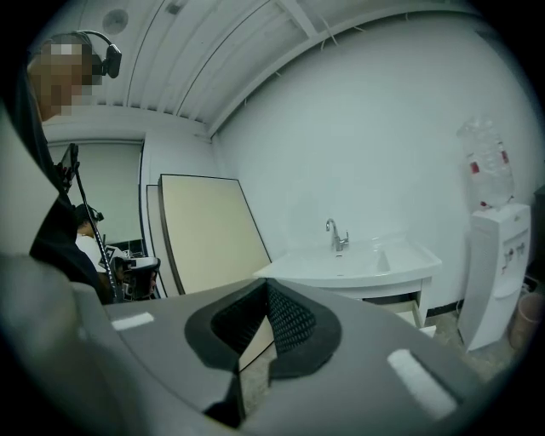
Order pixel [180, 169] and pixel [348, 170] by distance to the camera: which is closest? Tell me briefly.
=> Looks like pixel [348, 170].
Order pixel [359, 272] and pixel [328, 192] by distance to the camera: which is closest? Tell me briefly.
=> Looks like pixel [359, 272].
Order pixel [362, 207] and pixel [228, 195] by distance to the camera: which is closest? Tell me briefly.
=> Looks like pixel [362, 207].
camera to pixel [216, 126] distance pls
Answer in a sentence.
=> It's 1699 mm away.
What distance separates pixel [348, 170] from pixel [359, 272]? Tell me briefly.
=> Just about 743 mm.
